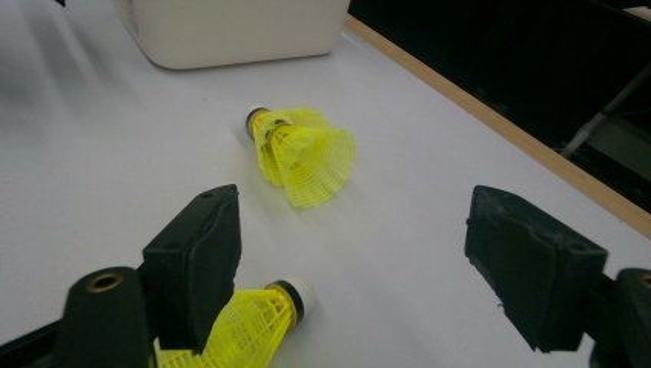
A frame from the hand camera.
Let me know whether the yellow shuttlecock at (x=320, y=146) exceeds 10 cm in width.
Answer: no
In the real world, how long is the yellow shuttlecock at (x=320, y=146)?
Answer: 9.6 cm
